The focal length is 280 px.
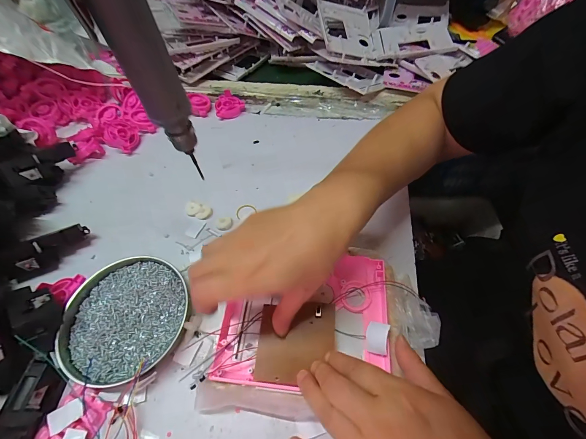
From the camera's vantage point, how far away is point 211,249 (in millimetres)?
240

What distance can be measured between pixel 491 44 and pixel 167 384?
781mm

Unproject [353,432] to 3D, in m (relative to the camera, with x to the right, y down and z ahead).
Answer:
(0.040, 0.140, 0.187)

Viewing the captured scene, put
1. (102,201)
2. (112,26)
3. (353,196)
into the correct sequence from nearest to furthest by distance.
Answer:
(112,26) → (353,196) → (102,201)

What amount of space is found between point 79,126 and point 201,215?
36.0cm

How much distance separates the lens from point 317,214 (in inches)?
8.74

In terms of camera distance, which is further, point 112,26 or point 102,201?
point 102,201

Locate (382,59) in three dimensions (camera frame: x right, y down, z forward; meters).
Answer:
(0.170, -0.306, 0.542)

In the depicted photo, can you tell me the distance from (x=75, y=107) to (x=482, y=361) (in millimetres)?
757

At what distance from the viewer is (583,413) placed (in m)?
0.19

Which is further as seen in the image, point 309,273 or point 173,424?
point 173,424

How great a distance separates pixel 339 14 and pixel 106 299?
2.118 feet

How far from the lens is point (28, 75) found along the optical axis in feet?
1.83

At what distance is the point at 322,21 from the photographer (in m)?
0.55

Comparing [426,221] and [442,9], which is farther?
[426,221]

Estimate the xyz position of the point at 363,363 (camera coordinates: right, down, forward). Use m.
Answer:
(0.055, 0.113, 0.223)

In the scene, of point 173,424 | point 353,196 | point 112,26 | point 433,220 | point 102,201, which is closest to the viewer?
point 112,26

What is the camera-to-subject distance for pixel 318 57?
0.58 meters

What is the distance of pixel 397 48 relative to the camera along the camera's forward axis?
55.0cm

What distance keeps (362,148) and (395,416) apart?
0.22 meters

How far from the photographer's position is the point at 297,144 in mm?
490

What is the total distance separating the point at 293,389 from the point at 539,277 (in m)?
0.22

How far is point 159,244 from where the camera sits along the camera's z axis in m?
0.39
